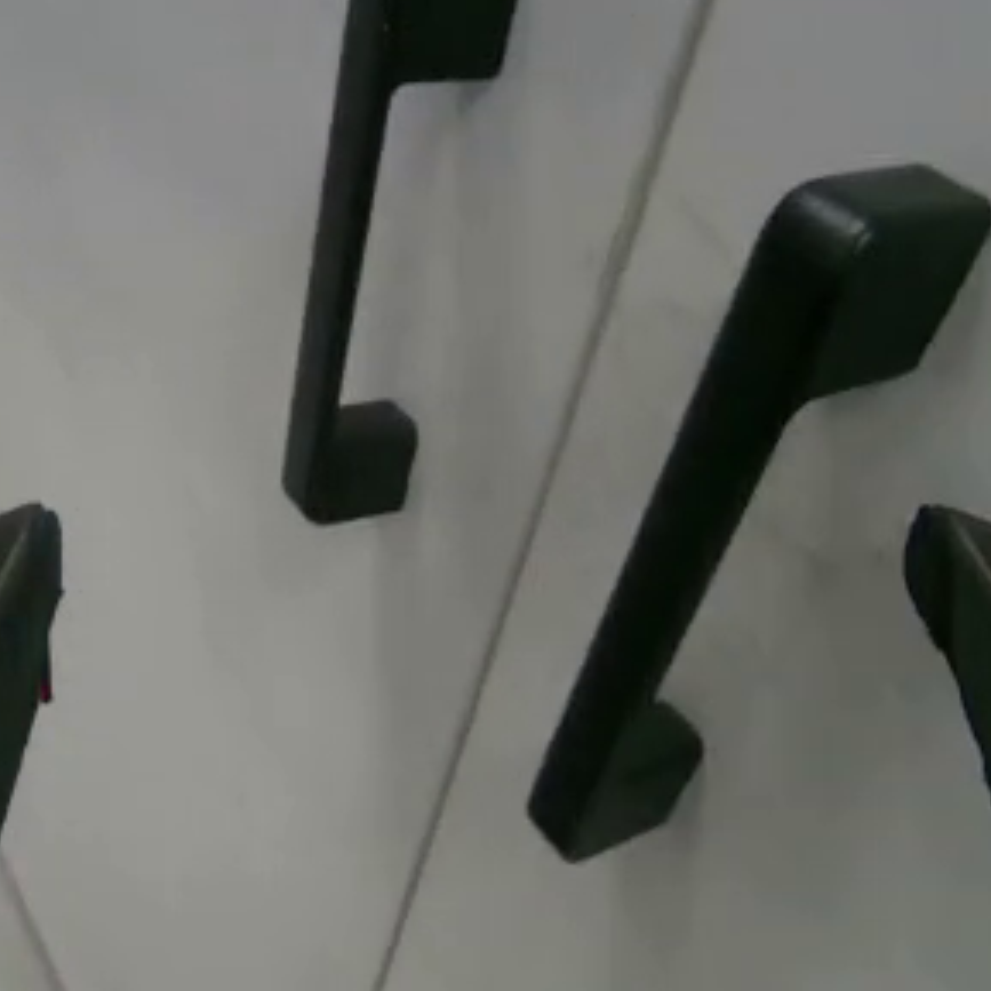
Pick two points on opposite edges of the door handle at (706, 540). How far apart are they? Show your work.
Physical size ≈ 10.5 cm
Edges: (546, 835), (910, 167)
Apparent size = √((910 - 546)² + (835 - 167)²) = 761 px
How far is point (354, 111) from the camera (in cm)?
17.4
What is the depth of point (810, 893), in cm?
16.7
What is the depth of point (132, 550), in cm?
37.3
